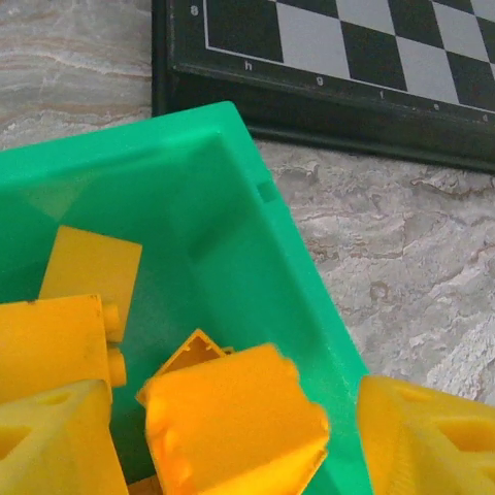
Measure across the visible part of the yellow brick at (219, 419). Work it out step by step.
True size: about 4.5 cm
Edge pixels: (146, 419), (327, 419)
Size in the image = 327 - 146 = 181 px
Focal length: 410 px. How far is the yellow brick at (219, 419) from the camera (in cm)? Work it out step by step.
Depth = focal length * true size / size in the image = 410 * 4.5 / 181 = 10.2 cm
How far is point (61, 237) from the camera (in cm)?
14.8
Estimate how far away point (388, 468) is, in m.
0.076
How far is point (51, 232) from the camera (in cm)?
14.3
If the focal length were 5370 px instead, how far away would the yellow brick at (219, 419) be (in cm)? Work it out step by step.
Depth = focal length * true size / size in the image = 5370 * 4.5 / 181 = 133.5 cm
